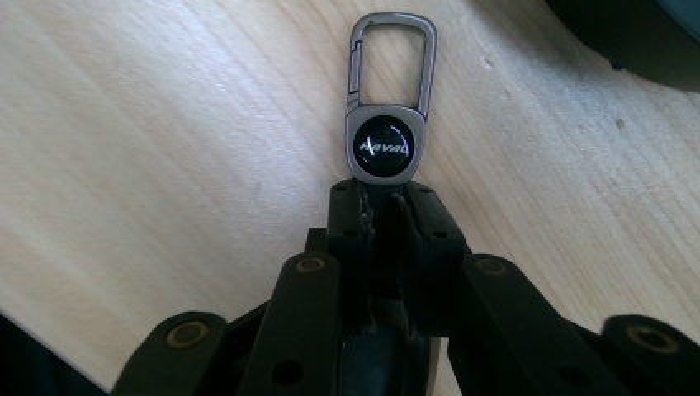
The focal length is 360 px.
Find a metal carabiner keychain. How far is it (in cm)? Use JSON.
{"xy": [388, 124], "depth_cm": 7.8}
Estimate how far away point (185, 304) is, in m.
0.12
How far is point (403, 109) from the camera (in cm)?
7.7
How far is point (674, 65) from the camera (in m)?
0.07
